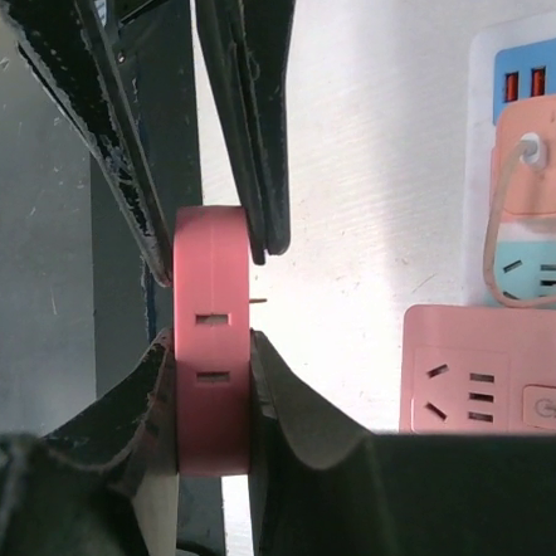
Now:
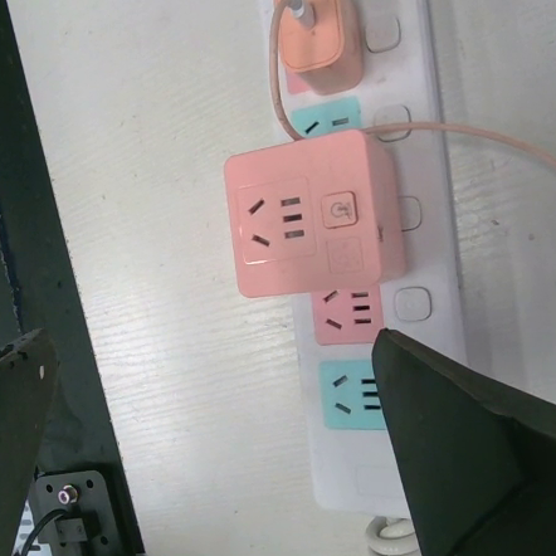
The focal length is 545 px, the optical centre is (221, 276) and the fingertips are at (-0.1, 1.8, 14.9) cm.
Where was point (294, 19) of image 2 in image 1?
[525, 165]
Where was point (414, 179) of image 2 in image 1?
out of view
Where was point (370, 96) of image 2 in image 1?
out of view
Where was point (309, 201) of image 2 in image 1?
[507, 383]
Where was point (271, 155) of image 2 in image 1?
[466, 316]
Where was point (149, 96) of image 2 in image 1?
[322, 183]
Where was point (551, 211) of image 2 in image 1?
out of view
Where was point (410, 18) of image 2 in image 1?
out of view
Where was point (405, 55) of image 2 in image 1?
out of view
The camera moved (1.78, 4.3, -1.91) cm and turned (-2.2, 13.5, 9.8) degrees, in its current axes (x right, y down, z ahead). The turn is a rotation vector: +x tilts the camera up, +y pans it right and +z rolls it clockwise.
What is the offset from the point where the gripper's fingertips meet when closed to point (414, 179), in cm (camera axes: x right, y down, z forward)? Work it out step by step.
Same point in image 1: out of view, so can't triangulate
Depth: about 24.2 cm
Right of the camera = (x - centre x) * depth / focal length = (414 - 221) * 24.2 / 545 = 8.6 cm
Down from the camera = (y - centre y) * depth / focal length = (179 - 276) * 24.2 / 545 = -4.3 cm
From the fingertips = (right, down, depth) - fingertips = (8.6, -4.3, 24.2) - (-0.1, 1.8, 14.9) = (8.7, -6.1, 9.3) cm
Would closing now pinch that exact spot? no
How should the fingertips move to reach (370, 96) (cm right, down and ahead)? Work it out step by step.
Same point in image 1: out of view, so can't triangulate
Depth: about 24.8 cm
Right of the camera = (x - centre x) * depth / focal length = (370 - 221) * 24.8 / 545 = 6.8 cm
Down from the camera = (y - centre y) * depth / focal length = (96 - 276) * 24.8 / 545 = -8.2 cm
From the fingertips = (right, down, depth) - fingertips = (6.8, -8.2, 24.8) - (-0.1, 1.8, 14.9) = (6.9, -10.0, 9.9) cm
Would closing now pinch that exact spot? no
